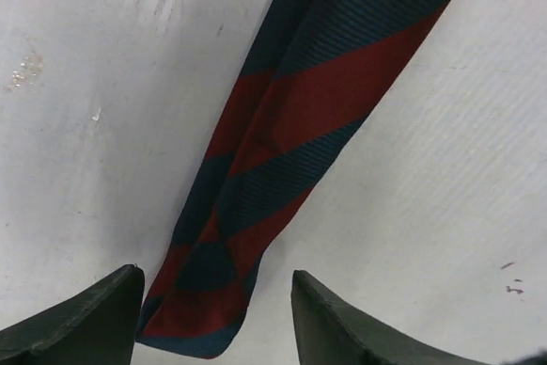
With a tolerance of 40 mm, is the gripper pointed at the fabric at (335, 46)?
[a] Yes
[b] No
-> b
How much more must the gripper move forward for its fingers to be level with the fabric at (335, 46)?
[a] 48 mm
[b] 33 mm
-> b
